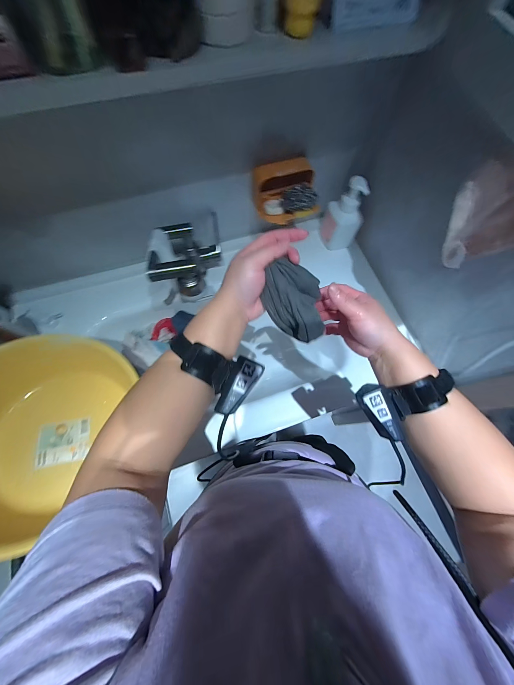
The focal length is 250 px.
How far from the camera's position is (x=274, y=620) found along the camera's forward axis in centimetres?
15.4

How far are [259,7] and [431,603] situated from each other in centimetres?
58.7

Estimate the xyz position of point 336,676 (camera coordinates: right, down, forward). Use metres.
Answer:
(0.043, 0.182, 0.135)

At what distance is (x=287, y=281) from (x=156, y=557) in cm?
27.4

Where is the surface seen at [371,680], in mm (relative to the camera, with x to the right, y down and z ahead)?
(63, 185, 135)

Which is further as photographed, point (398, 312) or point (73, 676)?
point (398, 312)

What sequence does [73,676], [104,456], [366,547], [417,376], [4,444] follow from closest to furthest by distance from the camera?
[73,676], [366,547], [104,456], [417,376], [4,444]

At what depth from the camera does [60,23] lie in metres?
0.23

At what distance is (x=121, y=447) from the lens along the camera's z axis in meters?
0.23

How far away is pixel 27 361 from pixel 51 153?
15.71 inches

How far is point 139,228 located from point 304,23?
1.525ft

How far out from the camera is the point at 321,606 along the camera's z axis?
0.17 meters

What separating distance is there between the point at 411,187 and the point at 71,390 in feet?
2.87

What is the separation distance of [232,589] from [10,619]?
12.3 centimetres

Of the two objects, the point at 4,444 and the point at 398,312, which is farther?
the point at 398,312

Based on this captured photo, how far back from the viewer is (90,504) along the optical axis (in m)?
0.19

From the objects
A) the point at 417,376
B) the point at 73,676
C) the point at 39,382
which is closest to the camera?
the point at 73,676

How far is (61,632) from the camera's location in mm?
131

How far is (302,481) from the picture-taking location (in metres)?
0.27

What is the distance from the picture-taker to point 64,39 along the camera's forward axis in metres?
0.24

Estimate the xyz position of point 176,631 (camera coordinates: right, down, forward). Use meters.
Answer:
(-0.046, 0.163, 0.140)

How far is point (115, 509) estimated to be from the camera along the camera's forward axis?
0.19 metres

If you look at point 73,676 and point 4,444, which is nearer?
point 73,676
